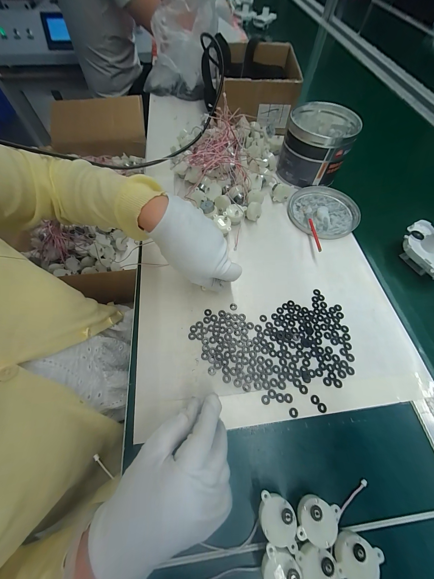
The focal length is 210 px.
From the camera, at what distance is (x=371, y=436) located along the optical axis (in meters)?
0.246

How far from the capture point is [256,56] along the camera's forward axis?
0.528 metres

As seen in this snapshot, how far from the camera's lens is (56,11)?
984 mm

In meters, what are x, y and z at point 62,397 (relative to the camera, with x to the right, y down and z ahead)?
(-0.145, 0.101, 0.198)

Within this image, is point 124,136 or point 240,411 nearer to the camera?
point 240,411

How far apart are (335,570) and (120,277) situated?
1.563ft

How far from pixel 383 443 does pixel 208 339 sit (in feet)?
0.772

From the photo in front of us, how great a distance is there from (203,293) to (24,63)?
1.547 m

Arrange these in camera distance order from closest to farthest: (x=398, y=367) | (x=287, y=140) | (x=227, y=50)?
1. (x=398, y=367)
2. (x=287, y=140)
3. (x=227, y=50)

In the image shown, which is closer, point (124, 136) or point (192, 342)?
point (192, 342)

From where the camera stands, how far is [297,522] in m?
0.194

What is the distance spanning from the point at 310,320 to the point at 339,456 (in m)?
0.159

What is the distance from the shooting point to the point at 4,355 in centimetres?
16.9

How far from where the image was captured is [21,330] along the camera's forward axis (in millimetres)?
185

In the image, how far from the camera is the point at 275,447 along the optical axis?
240mm

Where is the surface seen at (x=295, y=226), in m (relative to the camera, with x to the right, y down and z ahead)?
(0.147, -0.118, 0.397)

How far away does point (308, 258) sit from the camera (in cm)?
36.6

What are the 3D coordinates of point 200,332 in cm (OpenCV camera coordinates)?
(-2.4, 6.1, 29.6)

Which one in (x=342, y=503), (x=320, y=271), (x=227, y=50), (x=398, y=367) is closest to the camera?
(x=342, y=503)

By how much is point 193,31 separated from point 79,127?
379 mm

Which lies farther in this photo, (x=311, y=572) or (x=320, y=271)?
(x=320, y=271)

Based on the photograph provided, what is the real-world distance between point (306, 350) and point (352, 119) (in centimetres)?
43.0

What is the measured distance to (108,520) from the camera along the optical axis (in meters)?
0.171
